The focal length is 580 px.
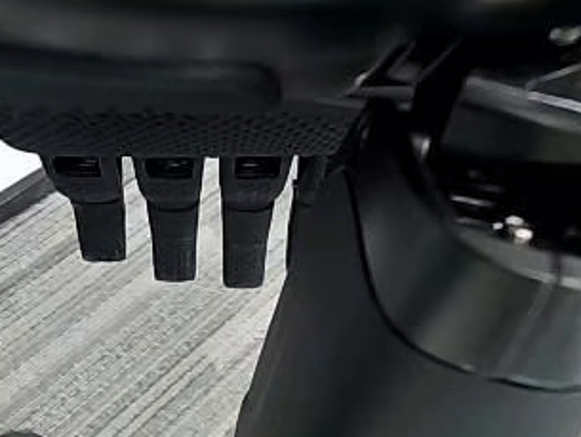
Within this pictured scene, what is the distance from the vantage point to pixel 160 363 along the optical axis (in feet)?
2.032

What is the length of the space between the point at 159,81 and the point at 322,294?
0.030m

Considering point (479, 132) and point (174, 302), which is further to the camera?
point (174, 302)

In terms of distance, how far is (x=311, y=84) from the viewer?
61mm

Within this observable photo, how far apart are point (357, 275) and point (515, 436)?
2.4cm

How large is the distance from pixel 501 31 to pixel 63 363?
1.971 ft

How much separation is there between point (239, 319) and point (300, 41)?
63.3cm

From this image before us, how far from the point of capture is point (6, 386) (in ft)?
1.793

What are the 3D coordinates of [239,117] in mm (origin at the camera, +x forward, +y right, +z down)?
(79, -7, -13)

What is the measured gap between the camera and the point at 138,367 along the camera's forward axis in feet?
1.996

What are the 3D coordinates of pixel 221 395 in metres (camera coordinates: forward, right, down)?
(0.647, -0.079, 0.202)

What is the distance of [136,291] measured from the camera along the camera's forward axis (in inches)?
24.48

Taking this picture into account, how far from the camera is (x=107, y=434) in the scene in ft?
1.914

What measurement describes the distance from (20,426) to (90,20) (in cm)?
60.2

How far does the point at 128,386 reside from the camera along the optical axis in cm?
60.1

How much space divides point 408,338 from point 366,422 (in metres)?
0.013

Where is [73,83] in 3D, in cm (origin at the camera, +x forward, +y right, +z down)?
(5.7, -2.2, -1.4)

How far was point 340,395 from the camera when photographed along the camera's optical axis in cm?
6.7

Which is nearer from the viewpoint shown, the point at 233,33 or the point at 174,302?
the point at 233,33

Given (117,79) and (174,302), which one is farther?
(174,302)

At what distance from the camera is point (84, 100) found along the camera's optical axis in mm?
61
